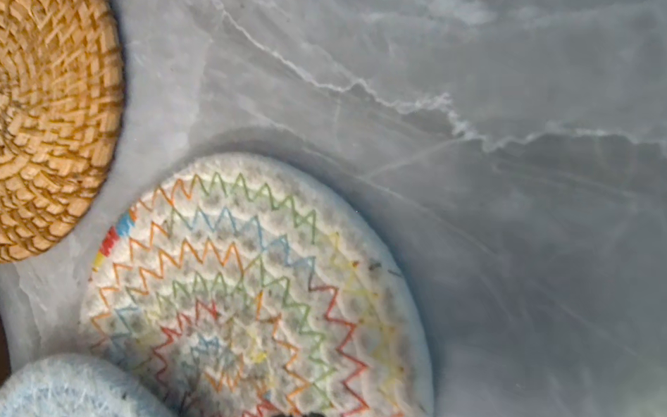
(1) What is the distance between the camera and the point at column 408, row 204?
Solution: about 11.5 centimeters
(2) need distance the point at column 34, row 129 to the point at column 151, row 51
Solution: about 4.7 centimeters
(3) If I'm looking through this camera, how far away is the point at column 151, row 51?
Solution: about 13.5 centimeters
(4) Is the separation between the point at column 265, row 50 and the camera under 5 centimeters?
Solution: nope
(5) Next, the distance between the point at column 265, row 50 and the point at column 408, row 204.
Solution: about 5.3 centimeters
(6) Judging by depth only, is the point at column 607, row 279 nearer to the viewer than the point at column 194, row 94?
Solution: yep
